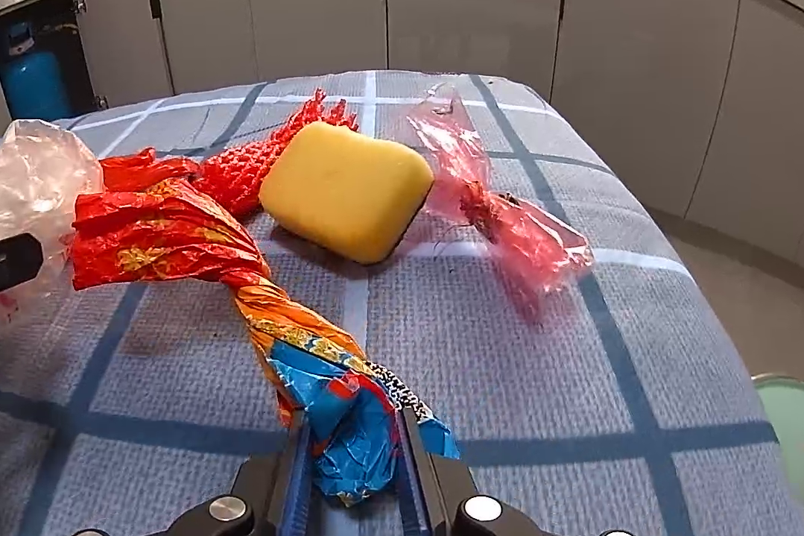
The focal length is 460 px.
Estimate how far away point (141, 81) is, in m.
1.449
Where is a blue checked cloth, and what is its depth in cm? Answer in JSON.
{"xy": [121, 413], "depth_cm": 15.2}
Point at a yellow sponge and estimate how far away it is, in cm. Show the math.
Location: (345, 191)
Edge pixels: (318, 244), (369, 137)
Apparent size = √((369 − 318)² + (244 − 137)²) = 119 px
Actual size ≈ 5.0 cm
Distance from the camera = focal length × actual size / apparent size = 460 × 5.0 / 119 = 19.3 cm
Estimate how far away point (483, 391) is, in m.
0.153
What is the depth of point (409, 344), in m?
0.170
